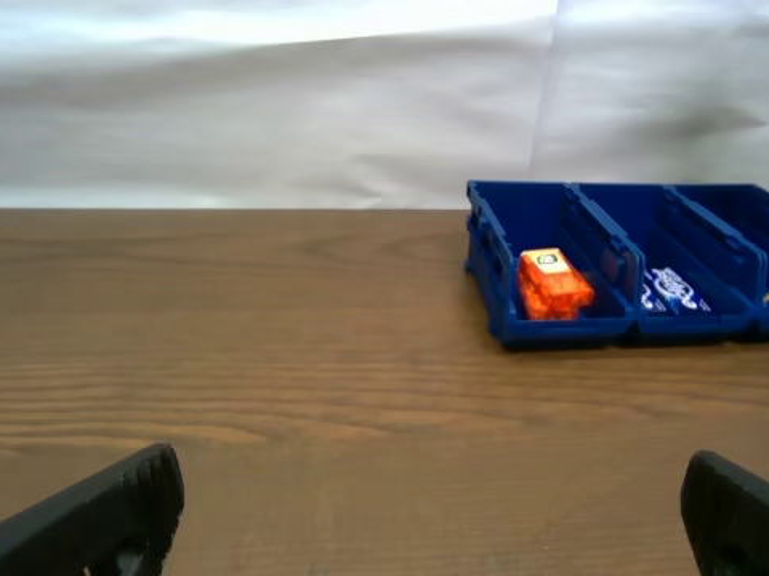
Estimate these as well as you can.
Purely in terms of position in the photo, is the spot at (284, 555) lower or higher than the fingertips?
The spot at (284, 555) is lower in the photo.
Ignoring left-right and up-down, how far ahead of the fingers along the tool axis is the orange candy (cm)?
Around 29 cm to go.
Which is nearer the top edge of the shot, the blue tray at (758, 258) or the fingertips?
The blue tray at (758, 258) is closer to the top edge than the fingertips.
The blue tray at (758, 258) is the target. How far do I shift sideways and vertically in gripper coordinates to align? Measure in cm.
Move 23 cm to the right and 8 cm down.
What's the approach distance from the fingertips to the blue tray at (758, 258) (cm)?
30 cm along the approach axis.
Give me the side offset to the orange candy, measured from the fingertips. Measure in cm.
8 cm to the right, roughly.
